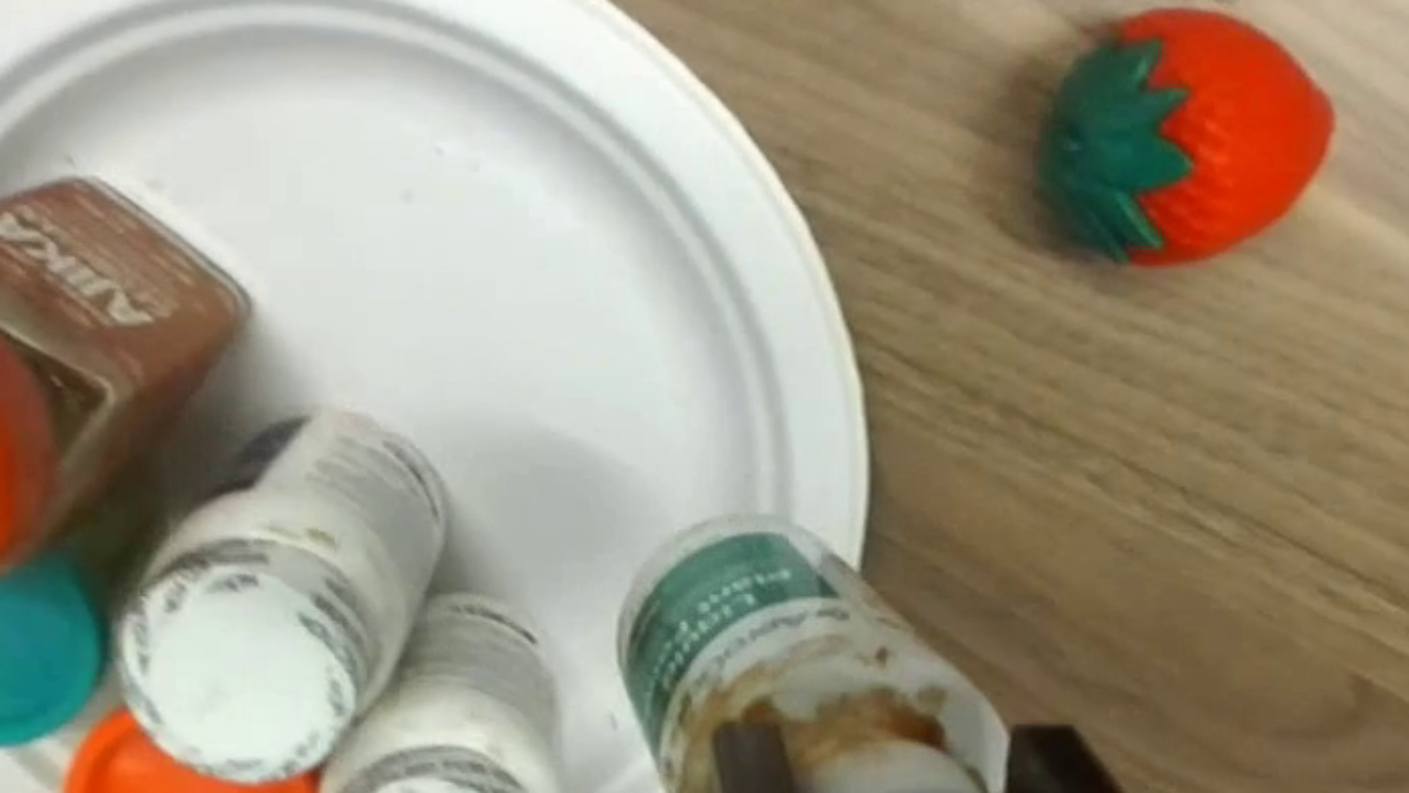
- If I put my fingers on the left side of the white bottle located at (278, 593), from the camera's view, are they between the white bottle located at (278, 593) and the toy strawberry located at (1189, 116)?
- No.
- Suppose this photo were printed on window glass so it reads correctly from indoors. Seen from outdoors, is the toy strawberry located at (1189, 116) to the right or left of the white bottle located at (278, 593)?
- Left.
